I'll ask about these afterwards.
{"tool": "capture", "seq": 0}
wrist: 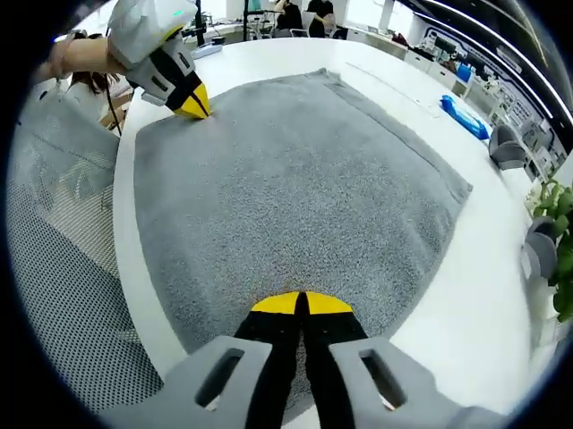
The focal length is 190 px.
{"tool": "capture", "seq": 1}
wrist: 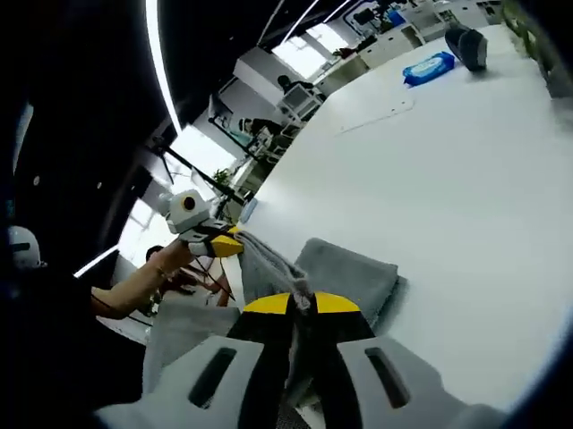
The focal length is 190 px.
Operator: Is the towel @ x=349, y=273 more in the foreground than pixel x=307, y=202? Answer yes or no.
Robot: Yes.
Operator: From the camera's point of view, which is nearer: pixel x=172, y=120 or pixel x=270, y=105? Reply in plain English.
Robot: That's pixel x=172, y=120.
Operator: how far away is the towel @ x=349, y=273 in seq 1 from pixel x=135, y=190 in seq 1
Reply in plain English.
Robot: 537.9 cm
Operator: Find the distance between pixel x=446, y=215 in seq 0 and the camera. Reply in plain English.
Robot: About 16.1 cm.
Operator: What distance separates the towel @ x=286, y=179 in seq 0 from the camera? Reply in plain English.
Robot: Roughly 16.7 cm.
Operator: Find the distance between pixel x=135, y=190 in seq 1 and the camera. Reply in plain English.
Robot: Looks like 353.9 cm.
